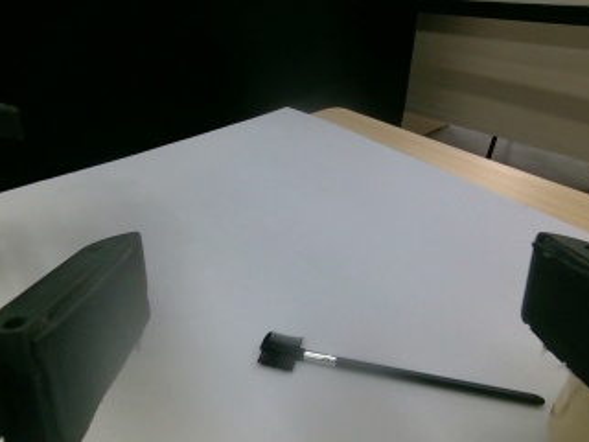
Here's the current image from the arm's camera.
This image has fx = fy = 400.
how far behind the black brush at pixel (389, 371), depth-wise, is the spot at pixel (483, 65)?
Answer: 117.8cm
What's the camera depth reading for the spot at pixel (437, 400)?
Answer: 22.1cm
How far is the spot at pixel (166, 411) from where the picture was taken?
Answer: 22.7cm
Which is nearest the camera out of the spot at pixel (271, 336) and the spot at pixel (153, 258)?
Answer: The spot at pixel (271, 336)
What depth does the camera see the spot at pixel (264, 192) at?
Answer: 42.2cm
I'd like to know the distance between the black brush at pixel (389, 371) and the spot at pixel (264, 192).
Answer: 23.9cm
